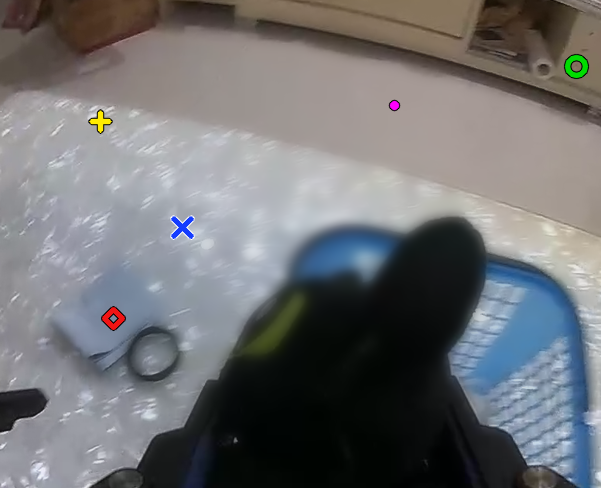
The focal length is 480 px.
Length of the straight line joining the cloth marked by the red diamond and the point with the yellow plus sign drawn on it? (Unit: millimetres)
Looks like 266 millimetres.
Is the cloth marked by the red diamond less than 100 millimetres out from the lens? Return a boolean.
false
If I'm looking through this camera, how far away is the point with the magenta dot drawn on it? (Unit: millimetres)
It's 1327 millimetres away.
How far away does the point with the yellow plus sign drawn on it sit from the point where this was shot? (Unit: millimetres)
That's 496 millimetres.
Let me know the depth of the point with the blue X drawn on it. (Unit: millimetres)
Roughly 405 millimetres.
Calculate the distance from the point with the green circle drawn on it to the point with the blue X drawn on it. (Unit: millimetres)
It's about 1504 millimetres.
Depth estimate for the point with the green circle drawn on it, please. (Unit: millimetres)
I'd say 1329 millimetres.
